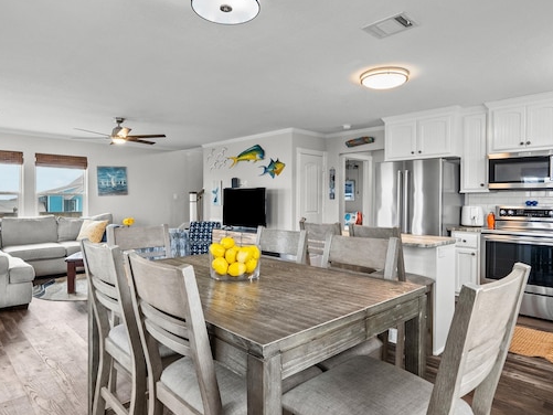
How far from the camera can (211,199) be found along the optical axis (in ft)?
25.0

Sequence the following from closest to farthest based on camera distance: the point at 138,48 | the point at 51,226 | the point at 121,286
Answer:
the point at 121,286 < the point at 138,48 < the point at 51,226

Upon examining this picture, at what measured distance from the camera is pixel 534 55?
302cm

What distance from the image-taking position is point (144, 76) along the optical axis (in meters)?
3.55

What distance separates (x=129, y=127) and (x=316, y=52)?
399cm

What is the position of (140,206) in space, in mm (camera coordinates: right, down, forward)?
(-2935, -15, 8093)

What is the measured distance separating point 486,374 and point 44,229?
6.83 m

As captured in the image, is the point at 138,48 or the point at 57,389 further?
the point at 138,48

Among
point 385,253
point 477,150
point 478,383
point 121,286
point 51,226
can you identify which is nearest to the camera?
point 478,383

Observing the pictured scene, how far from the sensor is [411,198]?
191 inches

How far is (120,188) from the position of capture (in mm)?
7721

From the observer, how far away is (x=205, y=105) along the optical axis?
15.1 feet

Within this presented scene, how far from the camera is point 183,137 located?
22.7 feet

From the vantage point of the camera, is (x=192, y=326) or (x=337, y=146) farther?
(x=337, y=146)

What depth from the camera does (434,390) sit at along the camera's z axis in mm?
879

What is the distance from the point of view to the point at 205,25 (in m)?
2.51

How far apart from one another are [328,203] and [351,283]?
5.01 m

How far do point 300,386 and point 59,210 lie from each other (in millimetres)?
7062

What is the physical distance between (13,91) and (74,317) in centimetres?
249

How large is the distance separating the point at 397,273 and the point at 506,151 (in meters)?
2.90

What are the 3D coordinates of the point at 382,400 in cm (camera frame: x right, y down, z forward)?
(32, 57, 114)

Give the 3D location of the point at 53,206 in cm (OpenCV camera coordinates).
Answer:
(-412, -1, 689)

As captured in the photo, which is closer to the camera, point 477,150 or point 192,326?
point 192,326
